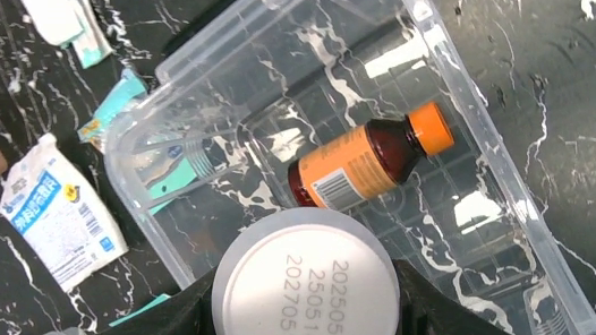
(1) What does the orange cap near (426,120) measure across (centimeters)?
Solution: 1.7 cm
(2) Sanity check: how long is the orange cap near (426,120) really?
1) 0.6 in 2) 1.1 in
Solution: 2
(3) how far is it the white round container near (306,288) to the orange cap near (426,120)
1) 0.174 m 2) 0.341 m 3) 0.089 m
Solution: 1
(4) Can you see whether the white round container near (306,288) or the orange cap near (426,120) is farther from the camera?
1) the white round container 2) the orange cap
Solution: 2
